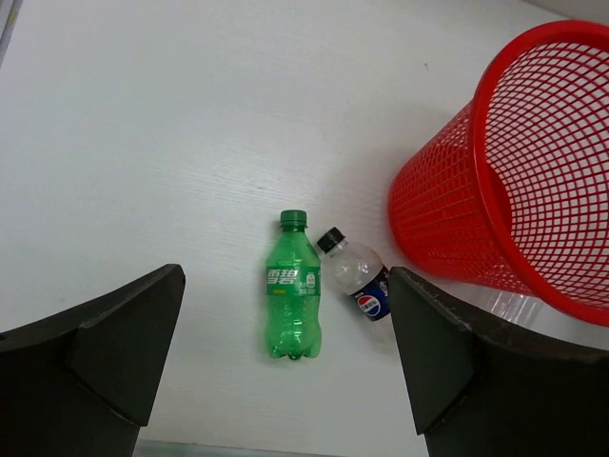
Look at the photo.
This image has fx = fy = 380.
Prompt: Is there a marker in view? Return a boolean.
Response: false

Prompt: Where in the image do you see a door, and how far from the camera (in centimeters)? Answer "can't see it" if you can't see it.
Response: can't see it

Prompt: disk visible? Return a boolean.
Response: false

